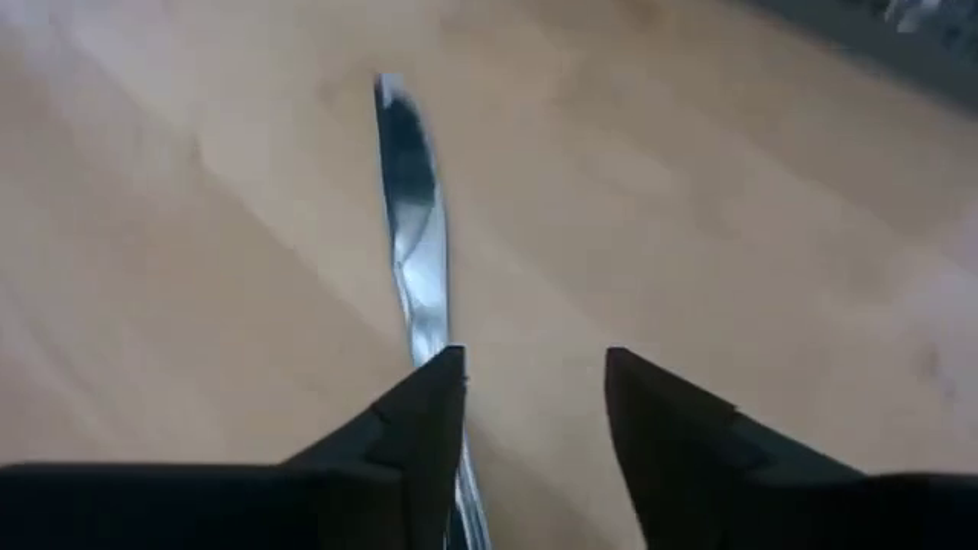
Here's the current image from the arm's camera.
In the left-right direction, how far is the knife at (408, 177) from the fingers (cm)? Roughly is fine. 4 to the left
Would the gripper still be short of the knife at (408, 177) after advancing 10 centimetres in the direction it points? no
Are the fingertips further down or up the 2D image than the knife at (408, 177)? down
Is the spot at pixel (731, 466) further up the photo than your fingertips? no
